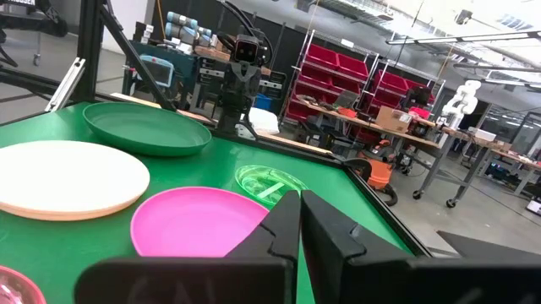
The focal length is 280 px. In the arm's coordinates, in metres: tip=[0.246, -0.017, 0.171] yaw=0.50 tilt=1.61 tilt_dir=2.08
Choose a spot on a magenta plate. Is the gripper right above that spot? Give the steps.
Magenta plate: pixel (194, 221)
Where the gripper would land: below the picture
Offset right in the picture ≈ -0.065 m
Offset up in the picture ≈ 0.225 m
Picture right, in the arm's axes = (cos(yaw), sin(yaw)) = (cos(0.50), sin(0.50)) = (0.878, 0.479)
Picture up, in the arm's axes = (-sin(yaw), cos(yaw)) = (-0.479, 0.878)
Move = offset right × picture right + offset up × picture up = -0.065 × (0.878, 0.479) + 0.225 × (-0.479, 0.878) = (-0.165, 0.166) m
Target = tip + move = (0.246, -0.017) + (-0.165, 0.166) = (0.081, 0.149) m
Length of the move = √((-0.165)² + 0.166²) = 0.234 m
Lined up (within 0.02 m)? 0.234 ≥ 0.02, so no
